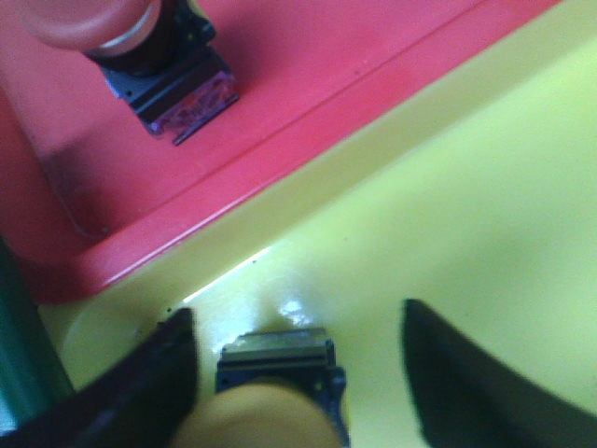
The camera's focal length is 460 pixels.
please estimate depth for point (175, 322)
In camera coordinates, point (175, 322) has a depth of 0.103 metres.

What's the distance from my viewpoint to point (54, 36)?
By my estimate, point (54, 36) is 0.115 metres from the camera.

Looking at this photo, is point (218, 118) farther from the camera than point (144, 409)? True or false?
True

